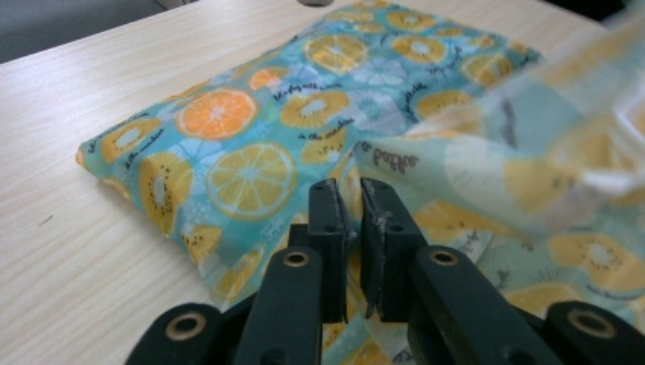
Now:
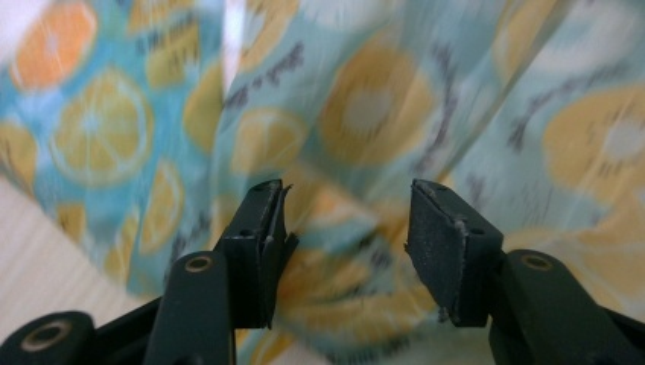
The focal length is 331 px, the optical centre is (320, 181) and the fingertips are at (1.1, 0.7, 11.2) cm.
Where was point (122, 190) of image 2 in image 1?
[257, 228]
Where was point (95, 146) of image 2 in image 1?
[247, 190]
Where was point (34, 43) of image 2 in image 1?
[200, 107]
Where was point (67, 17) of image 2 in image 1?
[232, 99]
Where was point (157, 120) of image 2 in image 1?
[298, 184]
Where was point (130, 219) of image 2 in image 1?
[256, 252]
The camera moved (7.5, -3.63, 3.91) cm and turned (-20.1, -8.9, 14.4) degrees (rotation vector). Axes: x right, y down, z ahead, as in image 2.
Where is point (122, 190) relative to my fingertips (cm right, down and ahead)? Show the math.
Match in image 1: (257, 228)
Lens distortion: small
Corrected for the turn = (257, 228) rotated by (20.1, 8.9, -14.4) degrees = (308, 119)
Parallax in x = 308 − 122 = 186 px
Pixels from centre = 308 − 320 = -12 px
Depth = (focal length × move right − pixels from centre × move ahead) / parallax = (331 × 7.5 − (-12) × 3.91) / 186 = (2482.5 − (-46.92)) / 186 = 2529.42 / 186 = 13.6 cm
Right of the camera = (x − centre x) × depth / focal length = (122 − 320) × 13.6 / 331 = -8.1 cm
Down from the camera = (y − centre y) × depth / focal length = (190 − 181) × 13.6 / 331 = 0.4 cm
Offset = (right, down, depth) − fingertips = (-8.1, 0.4, 13.6) − (1.1, 0.7, 11.2) = (-9.2, -0.3, 2.4) cm
Between the fingers? no
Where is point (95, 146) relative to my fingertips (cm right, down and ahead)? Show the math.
Match in image 1: (247, 190)
Lens distortion: small
Corrected for the turn = (247, 190) rotated by (20.1, 8.9, -14.4) degrees = (287, 84)
Parallax in x = 287 − 95 = 192 px
Pixels from centre = 287 − 320 = -33 px
Depth = (focal length × move right − pixels from centre × move ahead) / parallax = (331 × 7.5 − (-33) × 3.91) / 192 = (2482.5 − (-129.03)) / 192 = 2611.53 / 192 = 13.6 cm
Right of the camera ≈ -9.4 cm
Down from the camera ≈ -1.5 cm
Offset = (right, down, depth) − fingertips = (-9.4, -1.5, 13.6) − (1.1, 0.7, 11.2) = (-10.5, -2.2, 2.4) cm
Between the fingers? no
